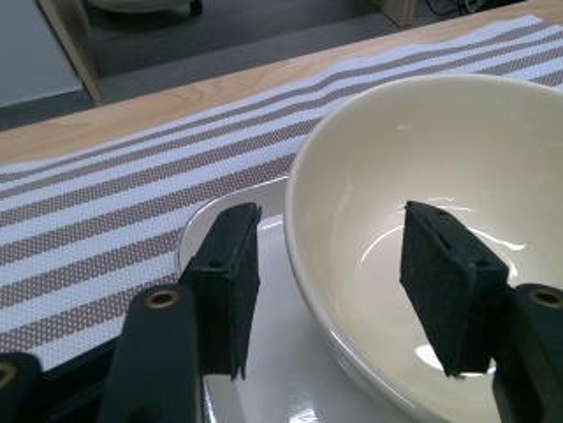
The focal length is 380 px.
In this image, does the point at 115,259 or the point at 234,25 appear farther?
the point at 234,25

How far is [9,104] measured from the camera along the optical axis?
115.6 cm

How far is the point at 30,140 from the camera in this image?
26.1 centimetres

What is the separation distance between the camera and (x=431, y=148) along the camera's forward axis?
14.6 centimetres

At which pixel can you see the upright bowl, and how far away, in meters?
[537,177], 0.140 meters

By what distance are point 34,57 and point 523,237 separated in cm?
129.0

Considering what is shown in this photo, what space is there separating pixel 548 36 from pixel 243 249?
0.322m

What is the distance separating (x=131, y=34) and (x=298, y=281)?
65.31 inches

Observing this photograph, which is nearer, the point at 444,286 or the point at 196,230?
the point at 444,286

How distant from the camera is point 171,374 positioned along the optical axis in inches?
2.09

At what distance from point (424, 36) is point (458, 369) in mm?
304

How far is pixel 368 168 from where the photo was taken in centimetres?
14.1

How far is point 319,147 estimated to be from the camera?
0.122m

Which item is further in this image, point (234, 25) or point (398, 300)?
point (234, 25)

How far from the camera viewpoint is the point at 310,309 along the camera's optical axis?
8.8 cm

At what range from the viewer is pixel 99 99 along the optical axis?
122.3 cm

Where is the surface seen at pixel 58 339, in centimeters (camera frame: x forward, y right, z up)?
(15.5, -8.9, -5.1)

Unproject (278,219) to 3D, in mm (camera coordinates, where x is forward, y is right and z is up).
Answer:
(185, -1, -4)
